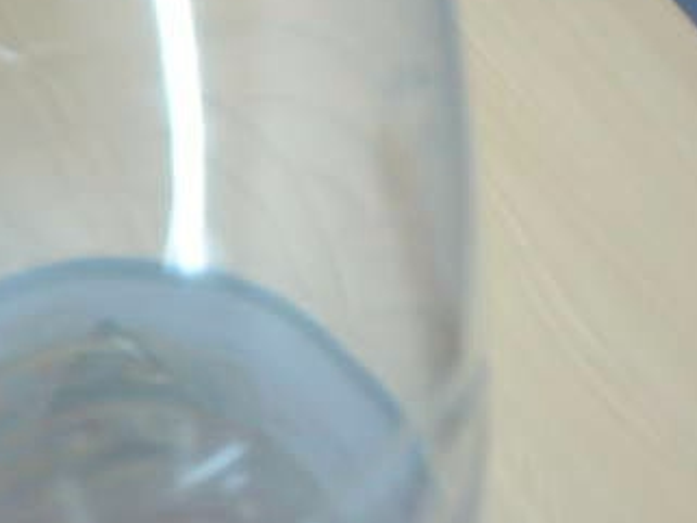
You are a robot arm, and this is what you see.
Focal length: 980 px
Query: Estimate the true distance between point [695, 519] and point [87, 92]. I need it in metres.
Result: 0.237 m
Query: Estimate the true distance between point [489, 491] and point [87, 44]. I need it in metres.
Result: 0.182 m
Query: Estimate the true distance between point [520, 302] and point [270, 205]. I need it in metres.
Result: 0.095 m
Query: I want to know how far point [554, 372] is from the camera. I need it in metres.
Result: Maybe 0.335 m.
Query: From the camera's viewpoint, is point [520, 302] closer in than point [489, 491]?
Result: no
Query: Find out if point [87, 92] is farther than 0.5 m from the camera
Result: no
Query: Distance from camera to point [270, 205]: does it exceed 0.7 m?
Result: no
